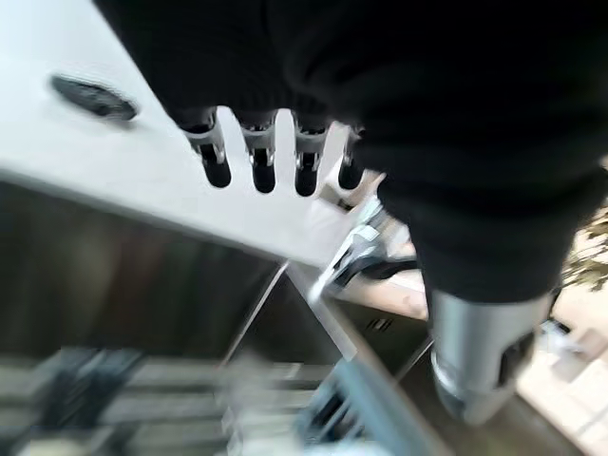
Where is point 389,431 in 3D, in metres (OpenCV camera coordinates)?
(0.050, 0.119, 0.191)

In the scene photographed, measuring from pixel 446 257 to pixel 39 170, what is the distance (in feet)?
1.039

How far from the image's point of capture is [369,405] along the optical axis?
20.5cm

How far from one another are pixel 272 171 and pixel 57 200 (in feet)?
0.560

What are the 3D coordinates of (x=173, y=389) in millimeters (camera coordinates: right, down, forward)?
(-89, 93, 194)

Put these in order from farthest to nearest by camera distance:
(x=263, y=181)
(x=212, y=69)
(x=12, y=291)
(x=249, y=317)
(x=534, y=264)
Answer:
(x=249, y=317) > (x=12, y=291) > (x=263, y=181) > (x=212, y=69) > (x=534, y=264)

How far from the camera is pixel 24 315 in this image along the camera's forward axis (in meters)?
0.242

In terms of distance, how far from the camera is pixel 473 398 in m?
0.067

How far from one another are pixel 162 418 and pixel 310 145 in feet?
0.616

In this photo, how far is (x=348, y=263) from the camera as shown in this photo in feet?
1.107

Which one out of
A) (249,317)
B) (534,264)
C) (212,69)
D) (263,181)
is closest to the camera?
(534,264)

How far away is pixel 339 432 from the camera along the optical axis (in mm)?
212

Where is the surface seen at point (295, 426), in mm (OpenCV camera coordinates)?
(-11, 140, 232)

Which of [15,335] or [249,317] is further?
[249,317]

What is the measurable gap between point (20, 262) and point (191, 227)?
12.6 centimetres

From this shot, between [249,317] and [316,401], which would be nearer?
[316,401]

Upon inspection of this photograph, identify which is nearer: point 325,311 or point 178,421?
point 178,421

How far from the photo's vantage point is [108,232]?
0.809 feet

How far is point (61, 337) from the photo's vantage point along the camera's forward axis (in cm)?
26.1

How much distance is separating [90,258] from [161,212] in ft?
0.230

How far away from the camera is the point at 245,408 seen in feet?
0.721

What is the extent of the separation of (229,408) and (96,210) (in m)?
0.185

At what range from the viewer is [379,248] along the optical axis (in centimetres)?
32.6
